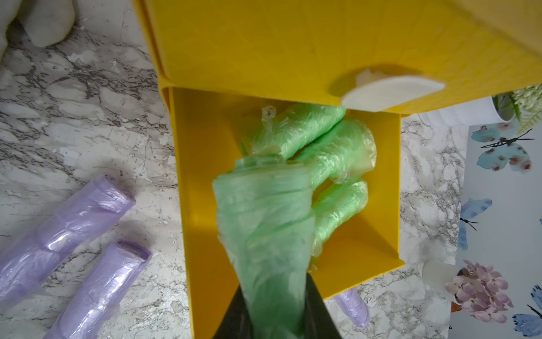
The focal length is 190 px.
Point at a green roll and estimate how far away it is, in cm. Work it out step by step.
Location: (341, 156)
Edge pixels: (325, 134), (352, 176)
Span in pixels = √((352 - 325)² + (176 - 134)²) = 50 px
True span ≈ 4.6 cm
Depth = focal length · true span / span in pixels = 190 · 4.6 / 50 = 17.5 cm
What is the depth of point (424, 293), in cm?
42.4
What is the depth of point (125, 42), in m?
0.203
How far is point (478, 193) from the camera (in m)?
0.499
